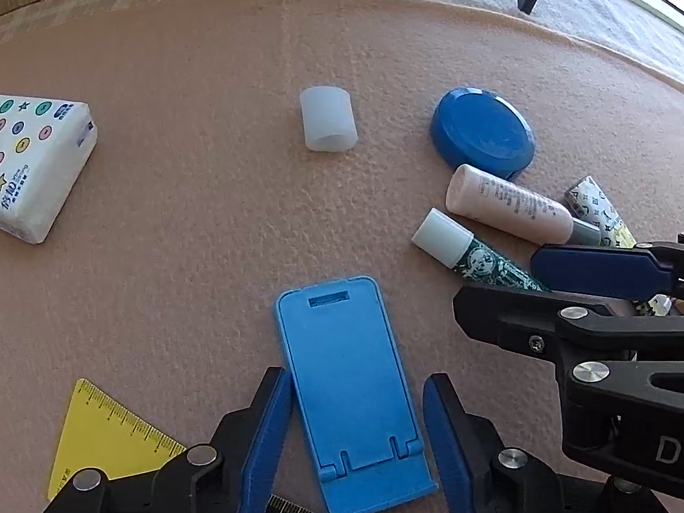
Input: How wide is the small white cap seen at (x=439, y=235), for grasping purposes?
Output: 1.9cm.
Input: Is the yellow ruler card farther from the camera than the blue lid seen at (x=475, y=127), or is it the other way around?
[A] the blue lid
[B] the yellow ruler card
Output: [A] the blue lid
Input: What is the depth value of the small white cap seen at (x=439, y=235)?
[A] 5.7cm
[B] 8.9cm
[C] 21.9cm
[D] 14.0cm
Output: [D] 14.0cm
